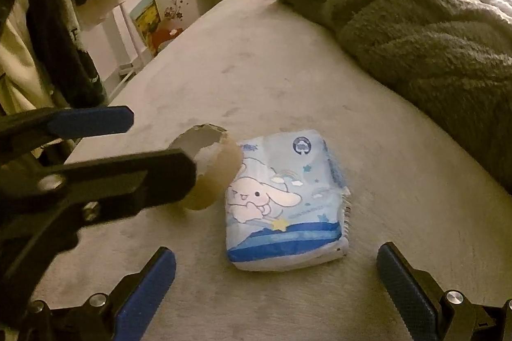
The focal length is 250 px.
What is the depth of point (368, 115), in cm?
17.4
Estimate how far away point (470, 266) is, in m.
0.10
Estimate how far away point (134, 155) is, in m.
0.07
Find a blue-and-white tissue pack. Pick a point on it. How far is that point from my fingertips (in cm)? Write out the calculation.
Where the fingertips would meet: pixel (278, 243), depth ≈ 12.9 cm
Blue-and-white tissue pack: pixel (288, 194), depth ≈ 12.0 cm
Ahead = object depth − fingertip depth = 12.0 − 12.9 = -0.9 cm
Right of the fingertips ≈ 0.5 cm
Down from the fingertips ≈ -2.7 cm
Distance = √(ahead² + right² + down²) = √((-0.9)² + 0.5² + (-2.7)²) = 2.9 cm
